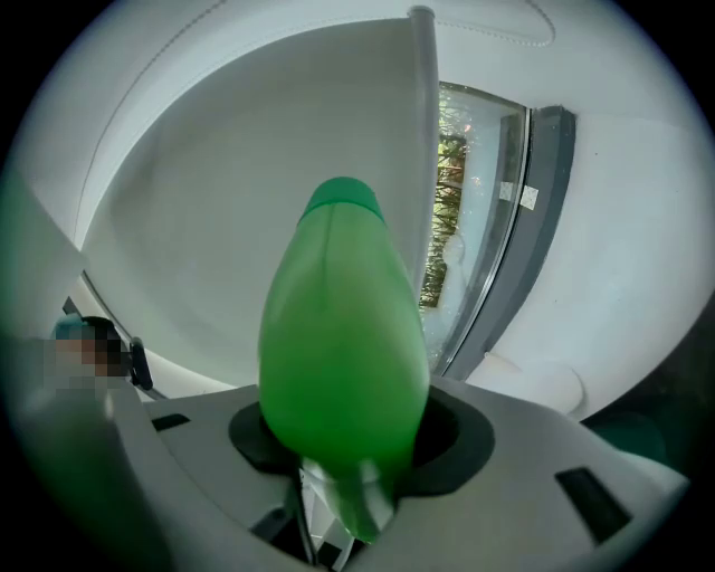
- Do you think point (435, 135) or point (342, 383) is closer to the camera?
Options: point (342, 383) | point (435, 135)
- point (342, 383)
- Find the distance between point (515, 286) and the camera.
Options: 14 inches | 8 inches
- 14 inches
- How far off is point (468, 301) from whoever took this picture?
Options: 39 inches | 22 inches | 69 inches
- 22 inches
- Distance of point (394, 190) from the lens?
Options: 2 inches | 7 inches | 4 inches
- 7 inches
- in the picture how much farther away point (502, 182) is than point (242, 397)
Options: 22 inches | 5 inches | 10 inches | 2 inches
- 10 inches
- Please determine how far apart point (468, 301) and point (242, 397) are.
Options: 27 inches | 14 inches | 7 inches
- 27 inches
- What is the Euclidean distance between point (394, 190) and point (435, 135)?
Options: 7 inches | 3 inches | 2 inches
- 3 inches
